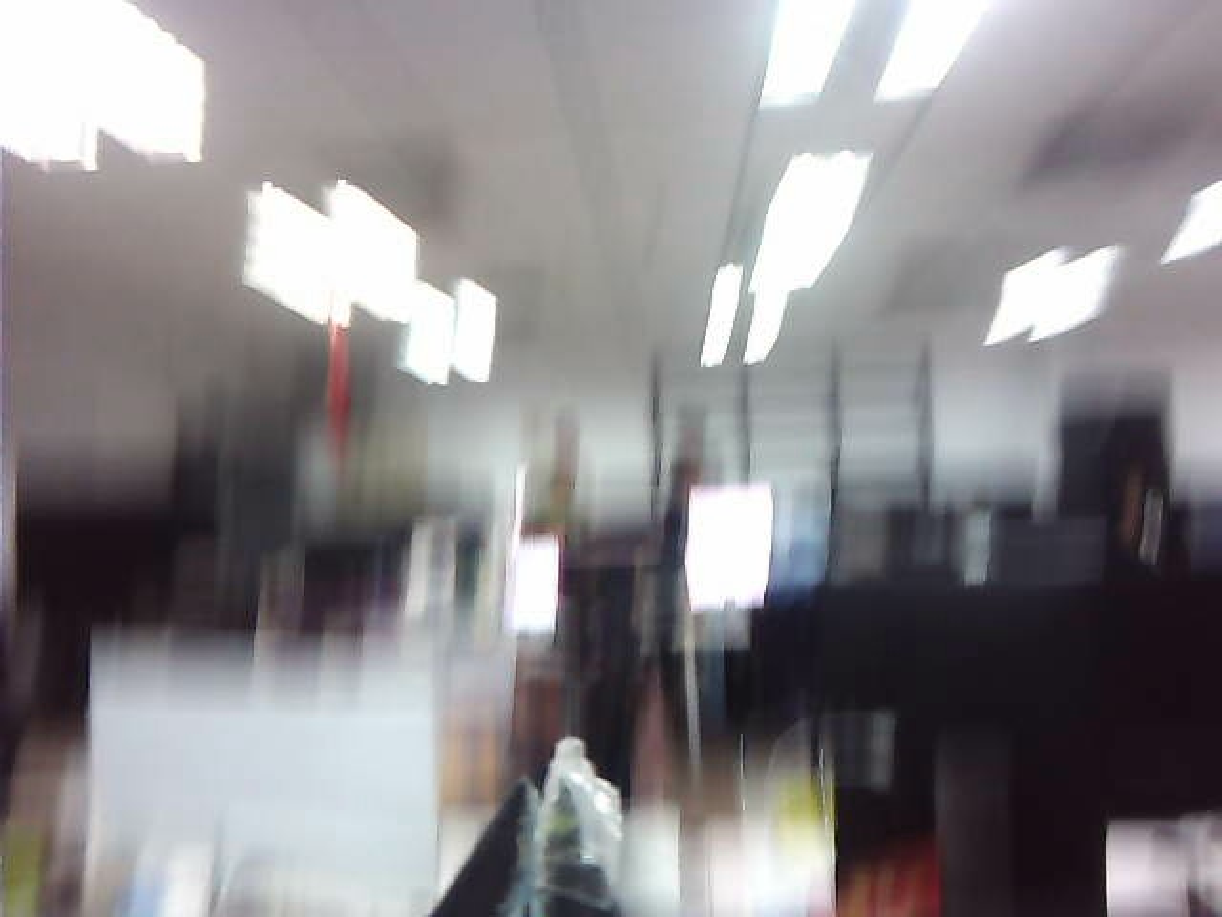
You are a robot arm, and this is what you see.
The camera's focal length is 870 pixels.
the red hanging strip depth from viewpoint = 504.3 centimeters
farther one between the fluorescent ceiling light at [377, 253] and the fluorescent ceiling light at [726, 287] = the fluorescent ceiling light at [726, 287]
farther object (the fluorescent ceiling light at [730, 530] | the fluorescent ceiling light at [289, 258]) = the fluorescent ceiling light at [730, 530]
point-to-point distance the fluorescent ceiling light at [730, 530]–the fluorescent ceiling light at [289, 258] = 260.7 centimeters
